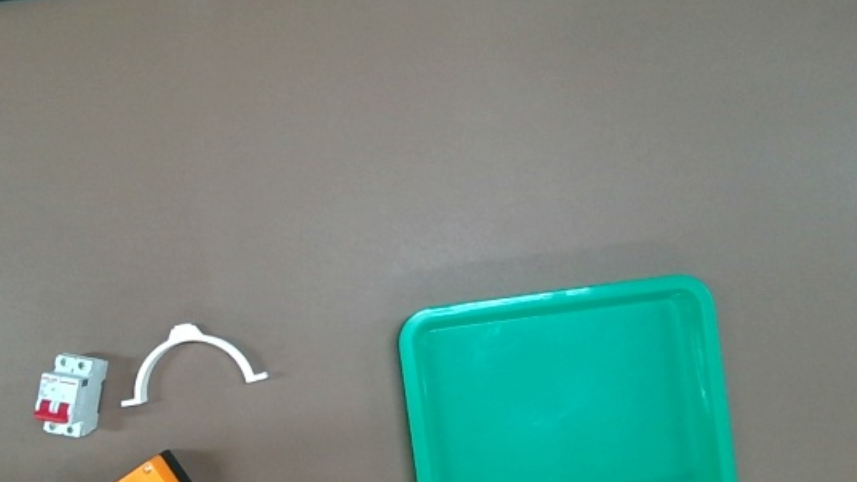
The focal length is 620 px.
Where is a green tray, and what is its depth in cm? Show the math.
Position in the image: (570, 422)
Edge pixels: (413, 439), (726, 396)
Span in pixels = sqrt((726 - 413)^2 + (439 - 396)^2) = 316 px
True span: about 33.1 cm
Distance = focal length * true span / span in pixels = 620 * 33.1 / 316 = 64.9 cm
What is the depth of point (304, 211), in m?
0.651
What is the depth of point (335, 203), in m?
0.652
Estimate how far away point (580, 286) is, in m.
0.659
